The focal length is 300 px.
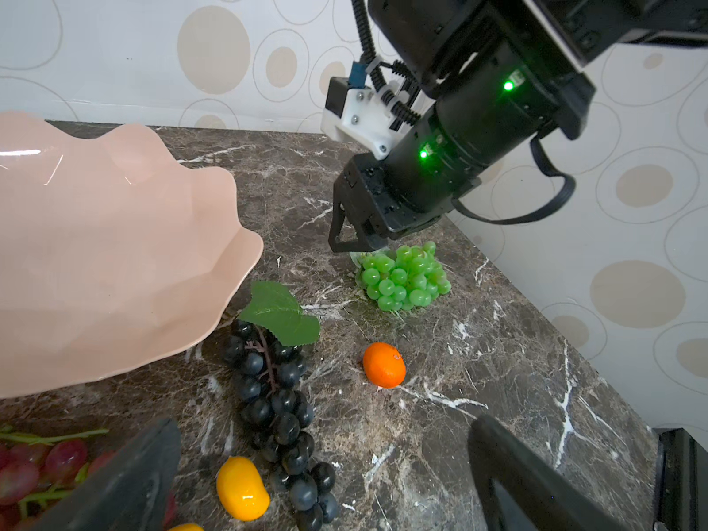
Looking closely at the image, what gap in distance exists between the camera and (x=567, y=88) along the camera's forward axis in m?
0.168

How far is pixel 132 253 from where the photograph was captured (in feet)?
0.847

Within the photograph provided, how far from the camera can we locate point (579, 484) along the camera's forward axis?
354 mm

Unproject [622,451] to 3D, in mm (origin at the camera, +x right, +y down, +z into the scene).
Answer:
(344, 224, 424)

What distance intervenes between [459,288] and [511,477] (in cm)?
42.4

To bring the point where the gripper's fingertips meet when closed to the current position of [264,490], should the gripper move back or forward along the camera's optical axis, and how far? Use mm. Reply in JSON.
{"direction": "forward", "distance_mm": 104}

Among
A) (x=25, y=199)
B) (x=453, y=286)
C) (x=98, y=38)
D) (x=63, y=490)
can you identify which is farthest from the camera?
(x=453, y=286)

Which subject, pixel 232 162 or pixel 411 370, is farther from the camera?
pixel 232 162

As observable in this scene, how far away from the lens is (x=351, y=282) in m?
0.383

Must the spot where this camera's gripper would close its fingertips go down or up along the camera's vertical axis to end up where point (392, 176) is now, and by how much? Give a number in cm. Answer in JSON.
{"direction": "up", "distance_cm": 11.5}

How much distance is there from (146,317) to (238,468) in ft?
0.439

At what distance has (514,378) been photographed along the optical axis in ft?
1.358

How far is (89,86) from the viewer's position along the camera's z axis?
337mm

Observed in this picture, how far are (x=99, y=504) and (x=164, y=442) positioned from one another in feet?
0.080

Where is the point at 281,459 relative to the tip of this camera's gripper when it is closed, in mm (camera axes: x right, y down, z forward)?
(-40, 74, 107)

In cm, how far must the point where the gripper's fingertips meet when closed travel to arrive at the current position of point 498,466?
5.0

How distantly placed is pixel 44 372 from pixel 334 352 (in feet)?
0.730

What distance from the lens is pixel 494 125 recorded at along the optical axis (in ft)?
0.594

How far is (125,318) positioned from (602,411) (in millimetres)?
595

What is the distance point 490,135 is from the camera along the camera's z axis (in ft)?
0.610

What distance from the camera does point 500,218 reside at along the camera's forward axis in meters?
0.634

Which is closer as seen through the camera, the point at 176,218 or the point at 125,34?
the point at 176,218

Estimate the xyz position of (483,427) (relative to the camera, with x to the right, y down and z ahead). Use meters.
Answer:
(0.038, 0.045, 0.093)

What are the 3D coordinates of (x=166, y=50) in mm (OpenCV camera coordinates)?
(-247, -265, 366)

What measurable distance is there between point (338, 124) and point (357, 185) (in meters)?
0.077

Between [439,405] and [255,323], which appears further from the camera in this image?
[439,405]

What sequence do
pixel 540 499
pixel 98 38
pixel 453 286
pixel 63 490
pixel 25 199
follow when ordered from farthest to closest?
pixel 453 286 → pixel 98 38 → pixel 25 199 → pixel 63 490 → pixel 540 499
